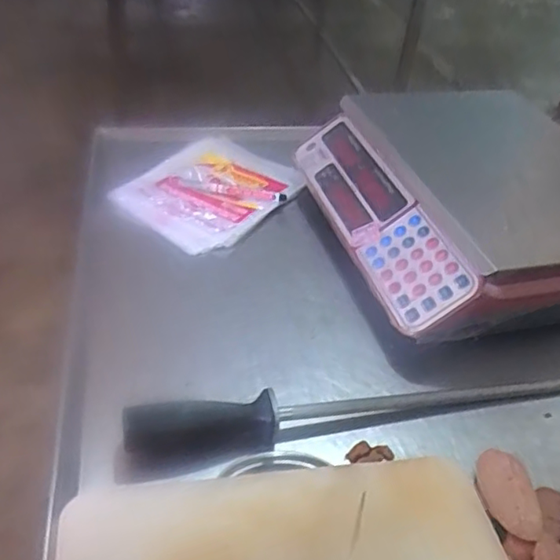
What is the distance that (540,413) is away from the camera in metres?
0.56

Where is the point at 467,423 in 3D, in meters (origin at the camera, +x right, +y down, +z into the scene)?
(0.167, 0.127, 0.545)

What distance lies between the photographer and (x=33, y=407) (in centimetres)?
150.7

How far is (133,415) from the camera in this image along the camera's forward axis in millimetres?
489

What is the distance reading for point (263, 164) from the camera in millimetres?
873

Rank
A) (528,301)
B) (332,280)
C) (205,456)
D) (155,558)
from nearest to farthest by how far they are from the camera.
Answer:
(155,558), (205,456), (528,301), (332,280)

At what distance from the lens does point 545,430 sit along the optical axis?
1.798 ft

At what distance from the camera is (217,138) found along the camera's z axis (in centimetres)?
89.2

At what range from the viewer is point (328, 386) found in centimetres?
56.7

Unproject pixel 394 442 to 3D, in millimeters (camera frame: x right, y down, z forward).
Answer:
(98, 138, 525)

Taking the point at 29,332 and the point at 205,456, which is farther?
the point at 29,332

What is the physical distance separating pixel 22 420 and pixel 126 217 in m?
0.97

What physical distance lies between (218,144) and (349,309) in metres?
0.37

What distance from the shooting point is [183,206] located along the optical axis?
0.74 m

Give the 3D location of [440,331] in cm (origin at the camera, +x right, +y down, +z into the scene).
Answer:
(15.0, 4.7, 57.3)

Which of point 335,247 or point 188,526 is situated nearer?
point 188,526

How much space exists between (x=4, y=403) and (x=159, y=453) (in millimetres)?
1165

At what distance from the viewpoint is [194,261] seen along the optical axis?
68.4 centimetres

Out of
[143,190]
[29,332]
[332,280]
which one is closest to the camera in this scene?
[332,280]

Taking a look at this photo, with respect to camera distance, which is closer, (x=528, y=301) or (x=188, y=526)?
(x=188, y=526)

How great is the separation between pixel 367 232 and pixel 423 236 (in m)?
0.07

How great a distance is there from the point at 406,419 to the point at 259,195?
0.36 m

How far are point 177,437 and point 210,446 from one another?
0.090 feet
